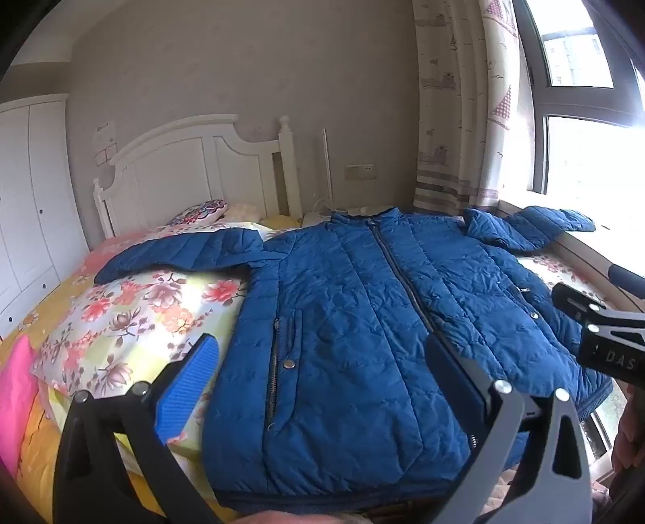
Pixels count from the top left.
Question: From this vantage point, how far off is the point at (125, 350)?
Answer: Roughly 263 mm.

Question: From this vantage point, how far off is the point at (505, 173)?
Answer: Roughly 587 mm.

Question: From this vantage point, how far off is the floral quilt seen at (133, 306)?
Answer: Roughly 337 mm.

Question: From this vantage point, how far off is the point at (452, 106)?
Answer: Roughly 806 mm.

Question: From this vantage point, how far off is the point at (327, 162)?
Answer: Roughly 1194 mm.

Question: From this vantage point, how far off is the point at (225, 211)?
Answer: Roughly 1177 mm.

